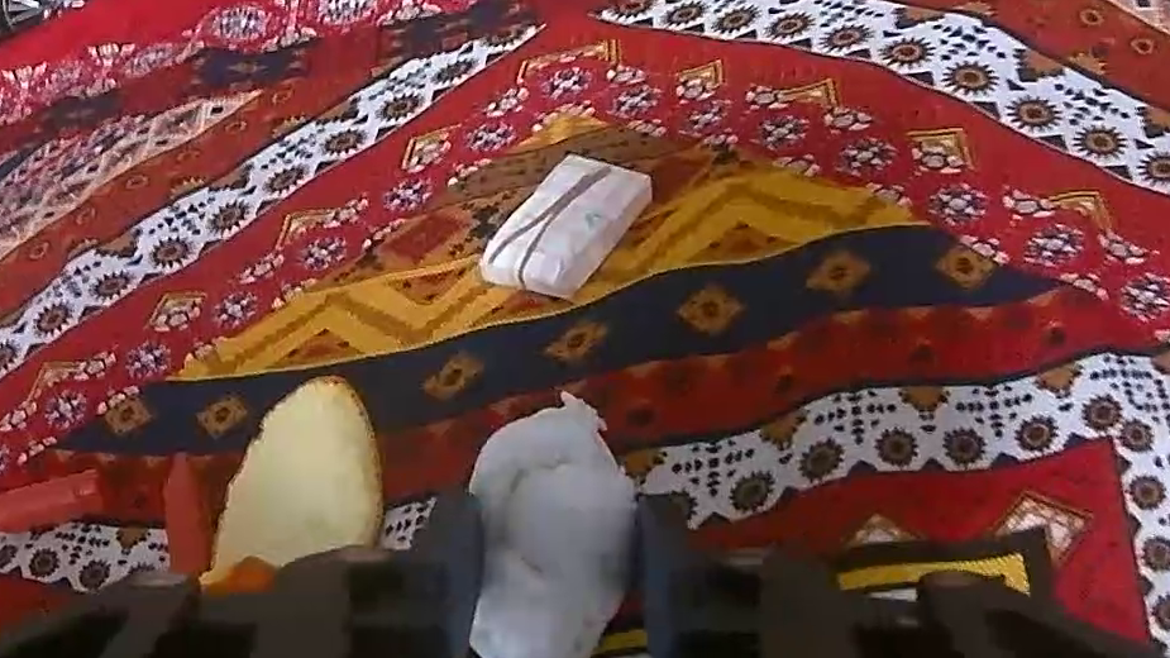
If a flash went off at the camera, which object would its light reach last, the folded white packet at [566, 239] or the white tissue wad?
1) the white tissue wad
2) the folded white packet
2
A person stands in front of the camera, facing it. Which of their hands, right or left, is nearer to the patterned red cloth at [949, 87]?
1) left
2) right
1
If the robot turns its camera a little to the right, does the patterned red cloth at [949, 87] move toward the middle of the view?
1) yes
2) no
1
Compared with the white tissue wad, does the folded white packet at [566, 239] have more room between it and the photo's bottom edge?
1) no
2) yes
2
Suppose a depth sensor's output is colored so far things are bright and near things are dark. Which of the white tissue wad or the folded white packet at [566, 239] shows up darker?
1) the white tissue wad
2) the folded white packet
1
